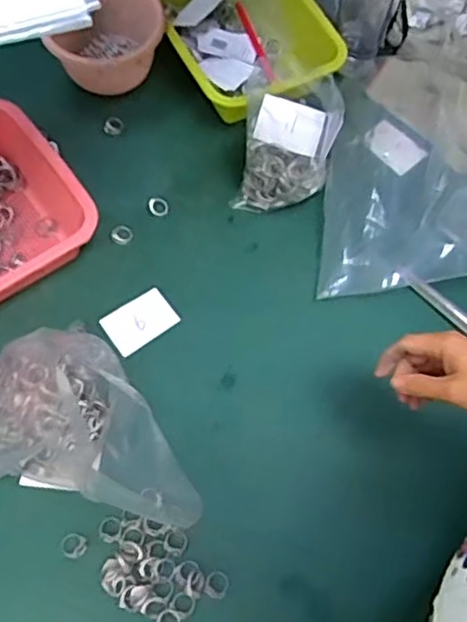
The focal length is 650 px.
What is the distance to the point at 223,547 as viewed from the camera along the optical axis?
0.614 metres

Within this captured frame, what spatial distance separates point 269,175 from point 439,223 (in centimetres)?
21.0

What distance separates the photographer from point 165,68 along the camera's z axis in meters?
0.835

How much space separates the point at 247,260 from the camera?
760mm

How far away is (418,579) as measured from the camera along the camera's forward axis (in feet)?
1.966

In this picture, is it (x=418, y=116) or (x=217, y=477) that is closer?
(x=217, y=477)

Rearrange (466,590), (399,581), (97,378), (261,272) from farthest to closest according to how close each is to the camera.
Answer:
(261,272) > (97,378) > (399,581) > (466,590)

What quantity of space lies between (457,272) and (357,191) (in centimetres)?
14.8

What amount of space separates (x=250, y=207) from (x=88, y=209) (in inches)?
7.86

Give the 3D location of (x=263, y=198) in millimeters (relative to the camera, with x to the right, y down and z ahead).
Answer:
(36, -134, 769)

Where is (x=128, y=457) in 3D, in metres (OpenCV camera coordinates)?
(-0.097, 0.136, 0.599)

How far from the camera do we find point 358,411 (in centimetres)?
68.4

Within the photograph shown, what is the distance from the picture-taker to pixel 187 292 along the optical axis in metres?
0.739

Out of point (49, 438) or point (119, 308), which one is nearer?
point (49, 438)

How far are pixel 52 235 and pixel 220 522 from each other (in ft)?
1.251

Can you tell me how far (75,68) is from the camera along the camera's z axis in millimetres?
812

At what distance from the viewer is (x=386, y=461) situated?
0.653 meters

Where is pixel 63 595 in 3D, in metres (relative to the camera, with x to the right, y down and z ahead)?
(-0.158, 0.265, 0.602)

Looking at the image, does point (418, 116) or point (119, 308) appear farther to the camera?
point (418, 116)

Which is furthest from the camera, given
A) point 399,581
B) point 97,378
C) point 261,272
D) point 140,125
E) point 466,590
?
point 140,125

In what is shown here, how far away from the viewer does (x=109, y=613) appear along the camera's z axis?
0.600 meters

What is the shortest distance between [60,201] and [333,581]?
0.514 meters

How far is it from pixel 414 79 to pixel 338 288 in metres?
0.343
